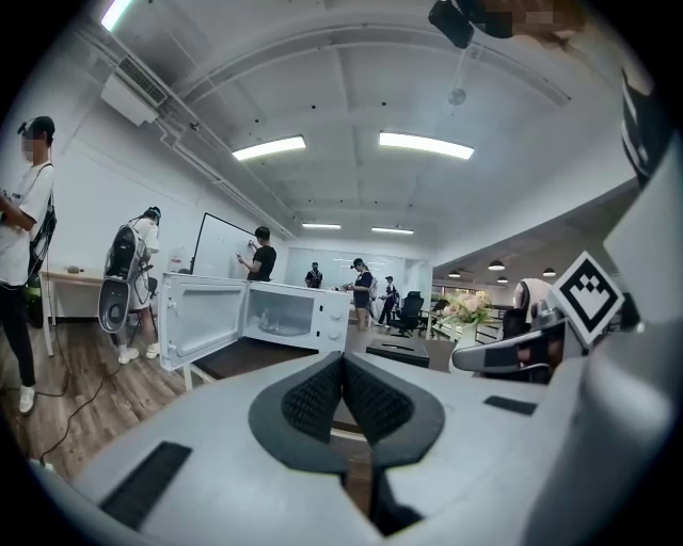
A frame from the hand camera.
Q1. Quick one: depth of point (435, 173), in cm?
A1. Looks like 305.3 centimetres.

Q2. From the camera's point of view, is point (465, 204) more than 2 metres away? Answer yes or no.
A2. Yes.

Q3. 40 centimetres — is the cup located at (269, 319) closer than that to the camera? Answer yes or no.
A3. No.

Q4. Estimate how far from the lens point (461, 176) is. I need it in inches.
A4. About 113.0 inches from the camera.

